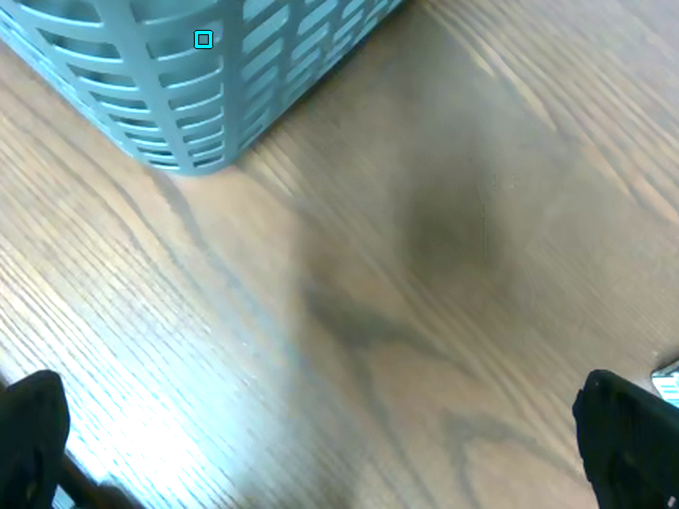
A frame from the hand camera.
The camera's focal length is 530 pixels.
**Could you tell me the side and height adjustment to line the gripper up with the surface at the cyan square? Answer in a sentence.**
The gripper is lined up with the surface at the cyan square once it moves 1.6 in to the left and 1.9 in up.

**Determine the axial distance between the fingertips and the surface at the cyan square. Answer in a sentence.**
Ignoring sideways offset, the surface at the cyan square is ahead of the fingertips along the approach axis by 4.9 in.

